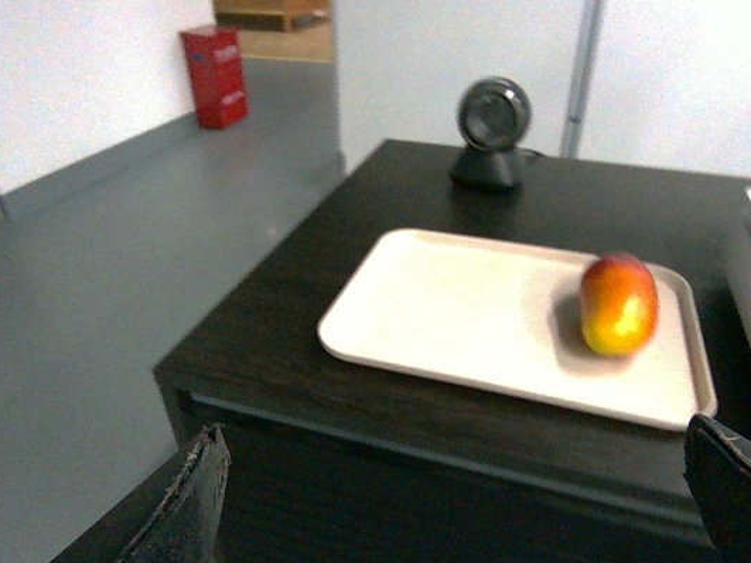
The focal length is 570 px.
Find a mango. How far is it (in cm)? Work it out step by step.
Position in the image: (618, 306)
Opposite edges: (579, 306), (658, 306)
Size in the image = 658 - 579 = 79 px
Real size: about 5.9 cm
Depth = focal length * real size / size in the image = 570 * 5.9 / 79 = 42.6 cm
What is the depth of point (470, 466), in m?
0.388
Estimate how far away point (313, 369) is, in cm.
44.7
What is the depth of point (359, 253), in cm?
59.9
